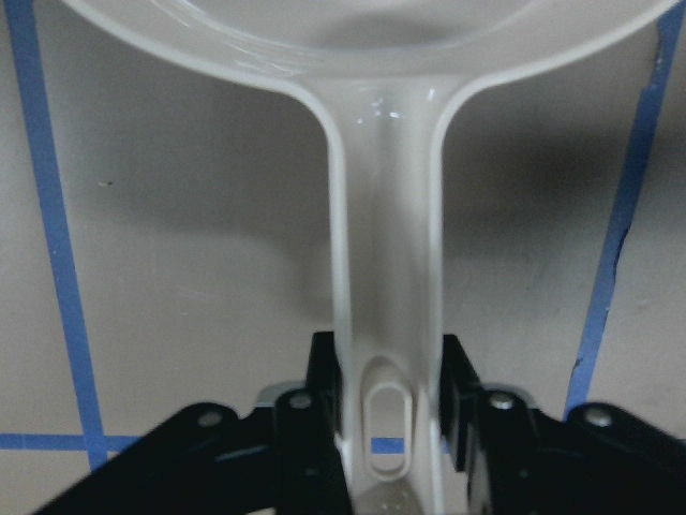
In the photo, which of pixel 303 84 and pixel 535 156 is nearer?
pixel 303 84

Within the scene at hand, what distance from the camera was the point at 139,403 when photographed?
0.765ft

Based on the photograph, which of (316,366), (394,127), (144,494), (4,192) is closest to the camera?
(144,494)

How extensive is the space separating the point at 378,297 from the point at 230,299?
82 mm

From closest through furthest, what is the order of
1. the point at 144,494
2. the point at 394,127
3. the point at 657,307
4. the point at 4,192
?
the point at 144,494 → the point at 394,127 → the point at 4,192 → the point at 657,307

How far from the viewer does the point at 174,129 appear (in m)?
0.20

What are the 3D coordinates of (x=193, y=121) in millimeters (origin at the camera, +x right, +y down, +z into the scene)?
(-61, -53, 196)

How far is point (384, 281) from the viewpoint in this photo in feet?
0.54

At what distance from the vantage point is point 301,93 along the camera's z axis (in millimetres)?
141

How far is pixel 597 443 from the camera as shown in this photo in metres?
0.10

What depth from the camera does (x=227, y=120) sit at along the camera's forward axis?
0.646ft

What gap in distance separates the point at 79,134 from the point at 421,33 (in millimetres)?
137

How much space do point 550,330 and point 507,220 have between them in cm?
5.8

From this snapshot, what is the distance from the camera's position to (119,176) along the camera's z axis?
0.20 m

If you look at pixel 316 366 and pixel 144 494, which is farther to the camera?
pixel 316 366

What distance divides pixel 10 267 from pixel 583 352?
260mm

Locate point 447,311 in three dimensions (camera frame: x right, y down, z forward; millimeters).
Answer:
(45, 25, 225)

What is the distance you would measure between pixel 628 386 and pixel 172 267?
8.72 inches

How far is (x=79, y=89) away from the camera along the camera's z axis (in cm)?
19.1

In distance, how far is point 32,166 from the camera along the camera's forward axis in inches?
7.85

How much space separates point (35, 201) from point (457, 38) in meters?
0.18

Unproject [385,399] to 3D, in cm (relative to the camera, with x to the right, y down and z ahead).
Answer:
(1.5, 5.6, 19.3)
